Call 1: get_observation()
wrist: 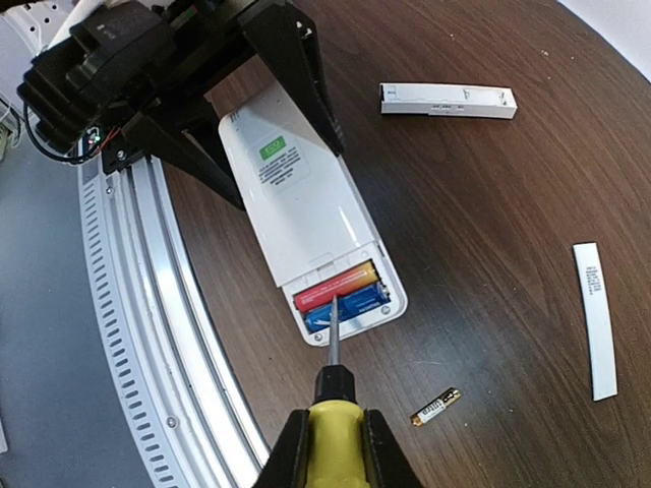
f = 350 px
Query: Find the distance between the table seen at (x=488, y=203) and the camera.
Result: 30.6 cm
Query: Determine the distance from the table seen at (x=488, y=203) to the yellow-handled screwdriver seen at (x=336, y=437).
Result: 28.8 cm
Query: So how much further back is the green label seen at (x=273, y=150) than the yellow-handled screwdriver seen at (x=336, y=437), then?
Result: 9.4 cm
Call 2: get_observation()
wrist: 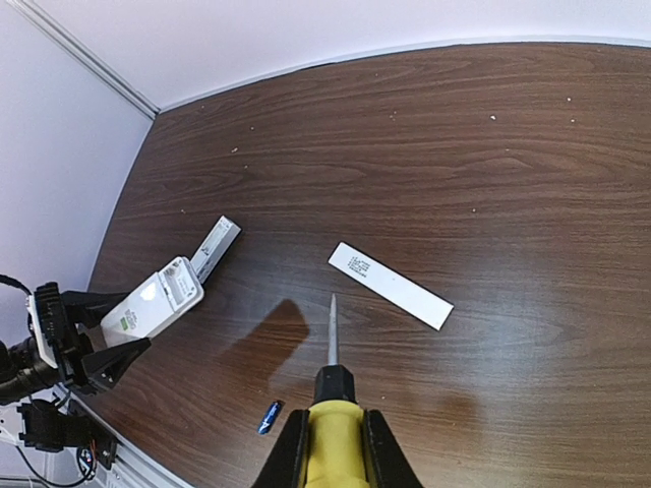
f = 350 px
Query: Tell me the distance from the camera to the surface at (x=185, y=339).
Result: 45.8 cm
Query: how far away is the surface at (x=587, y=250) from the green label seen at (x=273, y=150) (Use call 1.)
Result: 30.3 cm
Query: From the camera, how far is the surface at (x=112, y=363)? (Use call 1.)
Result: 28.8 cm
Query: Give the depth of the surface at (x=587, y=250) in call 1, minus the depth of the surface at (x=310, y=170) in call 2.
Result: -20.4 cm
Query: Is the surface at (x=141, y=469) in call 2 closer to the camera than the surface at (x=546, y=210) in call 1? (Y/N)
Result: N
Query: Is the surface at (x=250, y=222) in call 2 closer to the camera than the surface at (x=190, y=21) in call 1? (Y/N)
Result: N
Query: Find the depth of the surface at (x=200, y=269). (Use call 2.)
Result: 46.6 cm
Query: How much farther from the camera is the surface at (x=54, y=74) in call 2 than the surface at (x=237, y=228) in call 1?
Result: 23.1 cm
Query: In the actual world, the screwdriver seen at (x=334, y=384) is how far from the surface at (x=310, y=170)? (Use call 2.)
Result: 40.4 cm
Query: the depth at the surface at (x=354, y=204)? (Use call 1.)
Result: 15.4 cm
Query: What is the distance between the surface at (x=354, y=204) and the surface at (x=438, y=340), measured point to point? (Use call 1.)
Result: 17.1 cm
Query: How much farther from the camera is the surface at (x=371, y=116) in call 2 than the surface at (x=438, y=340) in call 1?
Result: 20.0 cm
